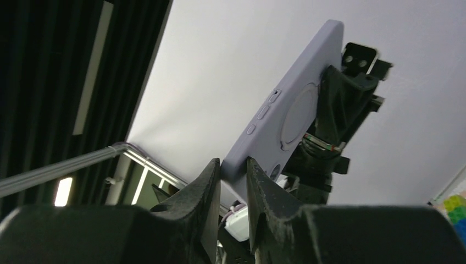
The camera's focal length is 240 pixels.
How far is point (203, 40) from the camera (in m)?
0.763
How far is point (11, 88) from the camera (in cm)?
154.1
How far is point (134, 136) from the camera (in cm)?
93.4
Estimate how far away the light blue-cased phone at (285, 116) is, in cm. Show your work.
True size ≈ 14.6 cm
Opposite edges: (233, 193), (343, 32)
Apparent size = √((343 - 233)² + (193 - 32)²) = 195 px
Distance = focal length · true size / apparent size = 240 · 14.6 / 195 = 18.0 cm
